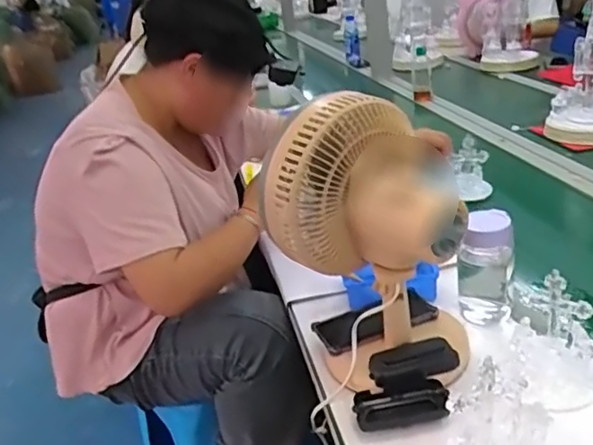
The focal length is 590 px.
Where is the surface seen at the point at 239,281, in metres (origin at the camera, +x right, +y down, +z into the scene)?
(-0.117, 0.123, 1.214)

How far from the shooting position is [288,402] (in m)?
1.005

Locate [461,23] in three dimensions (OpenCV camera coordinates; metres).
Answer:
(0.679, -0.818, 2.415)

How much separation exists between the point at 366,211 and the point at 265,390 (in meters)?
0.421

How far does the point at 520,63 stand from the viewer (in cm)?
223.2

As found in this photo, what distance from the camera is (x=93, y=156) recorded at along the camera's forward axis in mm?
926

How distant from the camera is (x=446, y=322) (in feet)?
2.676

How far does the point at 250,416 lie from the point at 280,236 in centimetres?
45.4

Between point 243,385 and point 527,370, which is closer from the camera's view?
point 527,370

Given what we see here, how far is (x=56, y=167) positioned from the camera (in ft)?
3.239

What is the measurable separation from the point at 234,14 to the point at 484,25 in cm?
162.9

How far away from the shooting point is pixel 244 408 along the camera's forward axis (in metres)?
1.022

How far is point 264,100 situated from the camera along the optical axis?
2176 millimetres

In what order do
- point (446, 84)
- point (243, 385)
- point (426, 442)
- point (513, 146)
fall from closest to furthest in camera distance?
point (426, 442) → point (243, 385) → point (513, 146) → point (446, 84)

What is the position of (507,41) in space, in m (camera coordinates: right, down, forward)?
(0.808, -0.692, 2.241)

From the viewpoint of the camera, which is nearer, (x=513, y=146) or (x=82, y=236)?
(x=82, y=236)

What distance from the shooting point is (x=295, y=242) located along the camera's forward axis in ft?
2.378

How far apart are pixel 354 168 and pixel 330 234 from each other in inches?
3.32

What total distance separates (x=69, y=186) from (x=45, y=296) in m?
0.303

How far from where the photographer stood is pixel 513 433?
0.595 m

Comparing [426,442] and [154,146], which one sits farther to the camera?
[154,146]

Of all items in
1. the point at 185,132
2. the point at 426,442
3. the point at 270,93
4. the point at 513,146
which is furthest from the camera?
the point at 270,93

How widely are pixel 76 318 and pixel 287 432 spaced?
437 mm
